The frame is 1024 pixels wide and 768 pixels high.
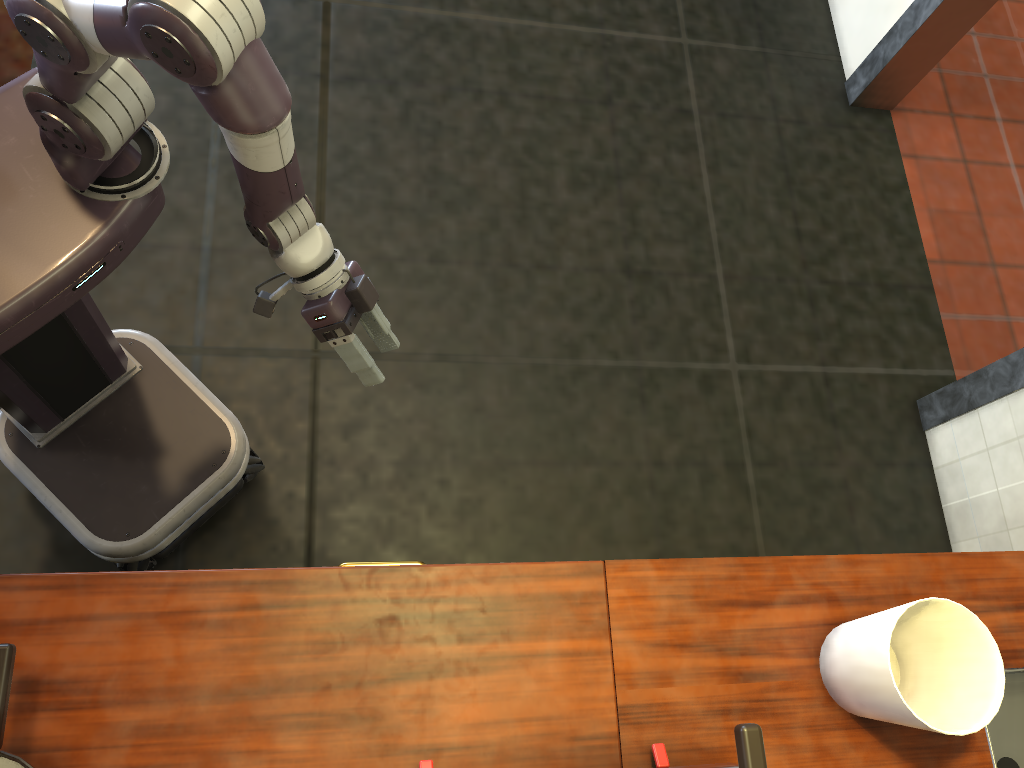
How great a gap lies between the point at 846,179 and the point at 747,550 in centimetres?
134.6

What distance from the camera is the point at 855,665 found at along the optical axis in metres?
1.005

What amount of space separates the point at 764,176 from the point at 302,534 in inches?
72.25

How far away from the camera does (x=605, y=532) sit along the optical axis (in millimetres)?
2197

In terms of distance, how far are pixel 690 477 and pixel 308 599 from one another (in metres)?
1.500

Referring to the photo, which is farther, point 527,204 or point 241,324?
point 527,204

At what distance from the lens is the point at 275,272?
2.259 m

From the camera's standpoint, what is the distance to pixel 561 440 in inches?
89.00

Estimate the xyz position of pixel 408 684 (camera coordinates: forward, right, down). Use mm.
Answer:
(985, -123, 356)

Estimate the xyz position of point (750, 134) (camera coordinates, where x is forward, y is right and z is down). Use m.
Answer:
(2.774, 0.796, -0.832)

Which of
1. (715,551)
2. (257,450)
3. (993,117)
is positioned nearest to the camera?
(257,450)

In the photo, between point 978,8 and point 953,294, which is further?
point 953,294

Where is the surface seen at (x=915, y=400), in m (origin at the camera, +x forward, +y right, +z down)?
(2.542, 1.234, 0.050)

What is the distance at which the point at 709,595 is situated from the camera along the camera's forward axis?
109.8 cm

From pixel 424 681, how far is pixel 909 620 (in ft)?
2.027

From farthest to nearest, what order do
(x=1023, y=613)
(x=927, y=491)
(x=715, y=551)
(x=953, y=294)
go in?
1. (x=953, y=294)
2. (x=927, y=491)
3. (x=715, y=551)
4. (x=1023, y=613)

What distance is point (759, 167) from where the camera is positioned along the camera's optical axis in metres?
2.733

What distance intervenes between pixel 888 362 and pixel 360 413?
161.6 centimetres

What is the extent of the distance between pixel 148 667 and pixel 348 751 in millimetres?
244

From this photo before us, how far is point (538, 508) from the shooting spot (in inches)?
85.90

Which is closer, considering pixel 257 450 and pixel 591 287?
pixel 257 450

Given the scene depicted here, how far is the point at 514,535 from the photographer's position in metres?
2.144

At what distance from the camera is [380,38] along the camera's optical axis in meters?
2.599
